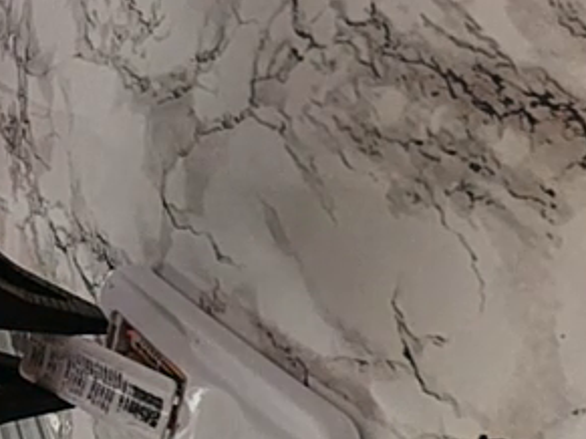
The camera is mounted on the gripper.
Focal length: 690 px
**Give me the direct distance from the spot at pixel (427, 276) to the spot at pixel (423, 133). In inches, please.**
Straight line: 1.4 in.

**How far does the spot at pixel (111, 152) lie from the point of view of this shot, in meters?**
Estimated at 0.310 m.

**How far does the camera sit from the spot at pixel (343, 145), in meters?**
0.197 m from the camera.

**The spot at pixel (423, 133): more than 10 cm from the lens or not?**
yes

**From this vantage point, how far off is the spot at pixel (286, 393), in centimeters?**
It's roughly 18.6 cm from the lens.

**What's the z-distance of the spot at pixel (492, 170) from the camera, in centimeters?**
The spot at pixel (492, 170) sits about 15.8 cm away.

